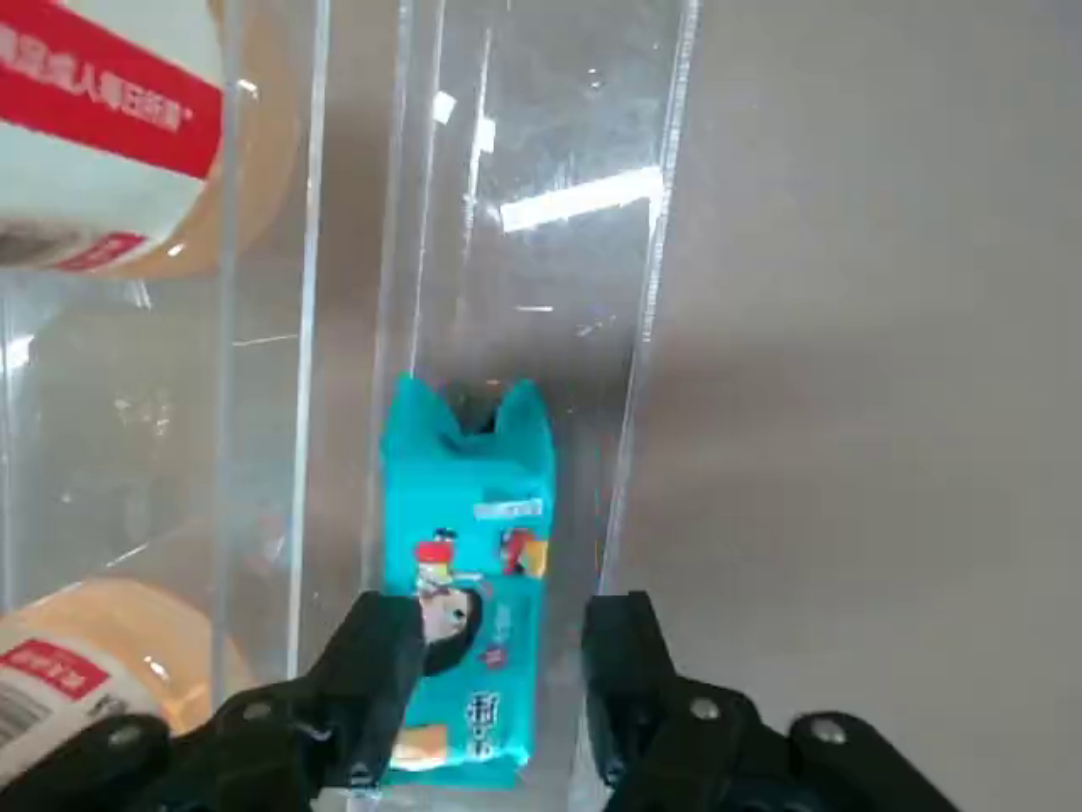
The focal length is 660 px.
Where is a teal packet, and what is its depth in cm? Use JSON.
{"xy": [467, 494], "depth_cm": 17.6}
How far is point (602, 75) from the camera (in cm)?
19.1
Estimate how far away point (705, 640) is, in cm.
21.9
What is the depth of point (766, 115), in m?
0.189
